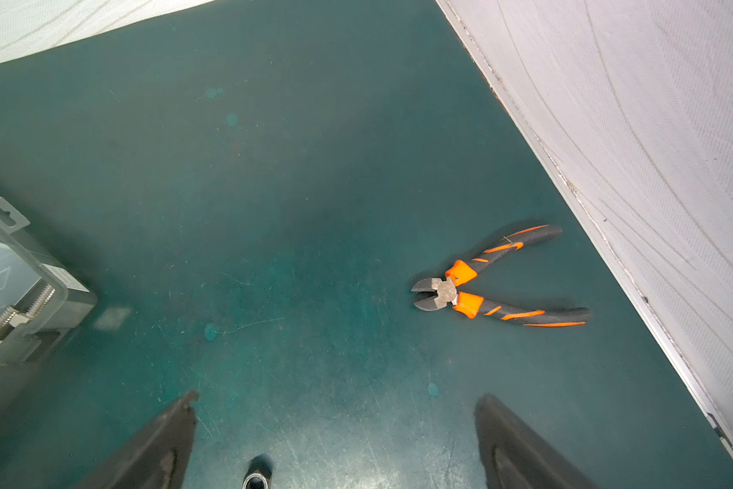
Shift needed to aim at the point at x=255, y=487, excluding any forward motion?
Left: 6.4 cm; down: 18.8 cm

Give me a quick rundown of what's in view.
A pair of orange and black cutting pliers lies open on a worn dark green surface, with whitish textured material along the top and right. A grey housing with a spring-like part pokes in at the left edge. Two dark gripper fingers and a small cylindrical thing with a shiny rim show at the bottom.

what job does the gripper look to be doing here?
It looks like it's getting ready to pick up a hand tool from the work surface.

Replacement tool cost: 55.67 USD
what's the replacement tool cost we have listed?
The replacement tool cost is listed as 55.67 USD.

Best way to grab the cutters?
By the handles, clear of the cutting jaws.

